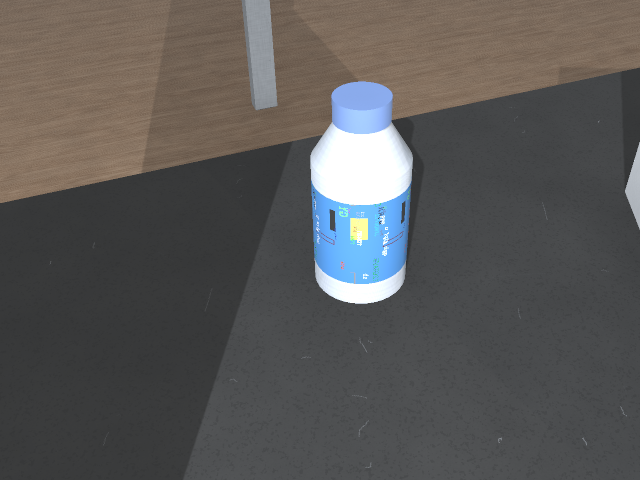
camera proximity the bottle near (x=361, y=197) vs pixel (x=159, y=69) = the bottle near (x=361, y=197)
far object pixel (x=402, y=204) vs pixel (x=515, y=72) = pixel (x=515, y=72)
depth reading for pixel (x=590, y=58) = 217.9 centimetres
